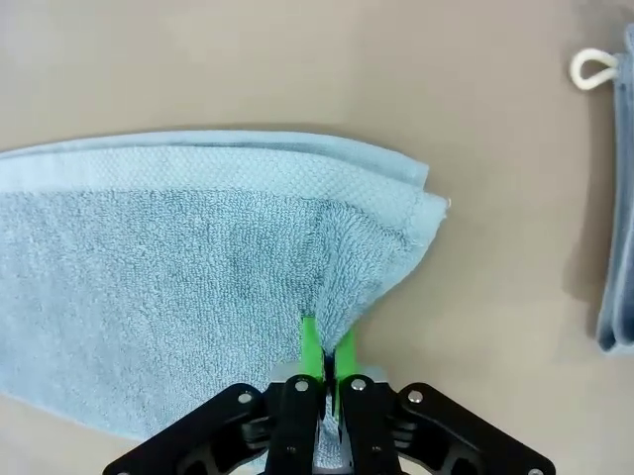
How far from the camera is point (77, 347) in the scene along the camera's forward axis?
0.163 metres

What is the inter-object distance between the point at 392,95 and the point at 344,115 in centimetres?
2.2

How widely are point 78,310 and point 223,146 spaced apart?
0.115m

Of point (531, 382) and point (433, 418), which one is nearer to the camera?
point (433, 418)

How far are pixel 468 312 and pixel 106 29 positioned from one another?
0.224 meters

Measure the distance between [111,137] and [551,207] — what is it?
20.9 centimetres

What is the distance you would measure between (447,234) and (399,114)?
2.18 inches

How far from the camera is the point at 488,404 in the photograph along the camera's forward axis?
17.6 cm

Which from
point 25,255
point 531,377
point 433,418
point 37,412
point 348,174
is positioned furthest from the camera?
point 37,412

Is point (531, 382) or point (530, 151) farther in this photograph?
point (531, 382)

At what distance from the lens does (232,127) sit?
0.142 metres

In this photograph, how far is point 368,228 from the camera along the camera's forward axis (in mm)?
127

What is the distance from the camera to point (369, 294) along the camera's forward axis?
132mm

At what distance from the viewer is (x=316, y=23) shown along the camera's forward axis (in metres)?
0.128

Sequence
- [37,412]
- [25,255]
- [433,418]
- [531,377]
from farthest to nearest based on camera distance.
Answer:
[37,412], [531,377], [25,255], [433,418]

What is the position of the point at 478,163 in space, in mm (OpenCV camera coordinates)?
(69, -35, 141)

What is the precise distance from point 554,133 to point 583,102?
0.086 feet

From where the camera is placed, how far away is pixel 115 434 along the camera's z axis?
17.9cm

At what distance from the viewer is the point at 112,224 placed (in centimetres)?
14.0

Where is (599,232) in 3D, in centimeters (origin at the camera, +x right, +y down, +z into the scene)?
(14.5, -0.7, 14.5)

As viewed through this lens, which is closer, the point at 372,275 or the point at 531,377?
the point at 372,275

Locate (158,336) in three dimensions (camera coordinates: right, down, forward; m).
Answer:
(-0.076, 0.043, 0.154)

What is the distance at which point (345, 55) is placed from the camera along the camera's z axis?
13.1cm
